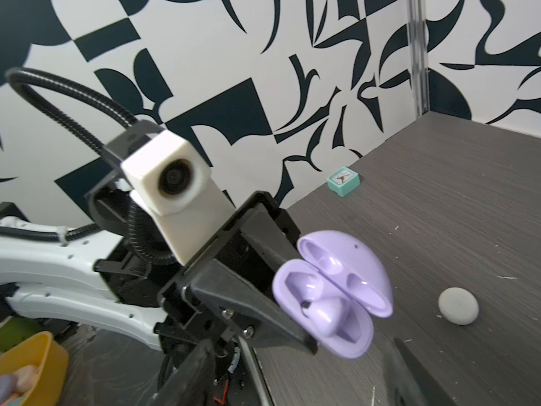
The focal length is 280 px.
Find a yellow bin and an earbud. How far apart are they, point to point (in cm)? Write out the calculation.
Yellow bin: at (41, 352), depth ≈ 54.9 cm
Earbud: at (328, 310), depth ≈ 11.0 cm
Gap in the image plane ≈ 57.9 cm
Depth gap = 54.9 - 11.0 = 43.9 cm
Total distance = √(gap in the image plane² + depth gap²) = √(57.9² + 43.9²) = 72.7 cm
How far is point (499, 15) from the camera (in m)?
0.591
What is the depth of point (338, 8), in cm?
65.2
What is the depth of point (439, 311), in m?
0.408
